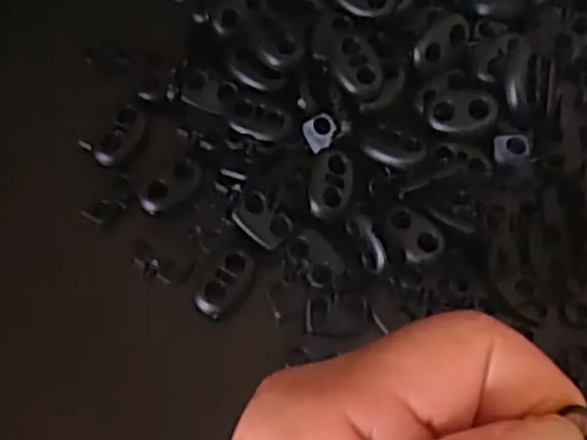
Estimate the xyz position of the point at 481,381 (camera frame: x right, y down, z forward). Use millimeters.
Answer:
(37, 32, 152)

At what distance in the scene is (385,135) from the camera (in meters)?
0.233

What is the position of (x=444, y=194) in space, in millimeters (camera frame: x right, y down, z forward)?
(44, -8, 230)

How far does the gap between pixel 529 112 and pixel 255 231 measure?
3.55 inches

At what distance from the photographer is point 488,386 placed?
0.502ft

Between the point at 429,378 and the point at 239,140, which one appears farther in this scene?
the point at 239,140

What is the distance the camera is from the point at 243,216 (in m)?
0.225

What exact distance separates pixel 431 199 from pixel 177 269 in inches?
3.07

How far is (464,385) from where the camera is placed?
5.94 inches

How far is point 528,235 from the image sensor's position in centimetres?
23.2

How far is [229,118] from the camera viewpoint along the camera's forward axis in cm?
23.6

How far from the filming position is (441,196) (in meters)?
0.230

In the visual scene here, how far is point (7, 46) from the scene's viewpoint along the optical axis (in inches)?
20.50

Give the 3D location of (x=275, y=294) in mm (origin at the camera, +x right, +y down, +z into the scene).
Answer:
(-5, 22, 223)

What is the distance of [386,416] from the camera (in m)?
0.144

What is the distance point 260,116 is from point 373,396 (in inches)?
4.45

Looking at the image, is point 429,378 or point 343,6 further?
point 343,6

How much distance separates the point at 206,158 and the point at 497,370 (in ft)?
0.374

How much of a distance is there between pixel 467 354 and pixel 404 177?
0.300ft

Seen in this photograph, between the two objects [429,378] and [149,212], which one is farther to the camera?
[149,212]

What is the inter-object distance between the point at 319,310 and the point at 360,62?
0.247ft
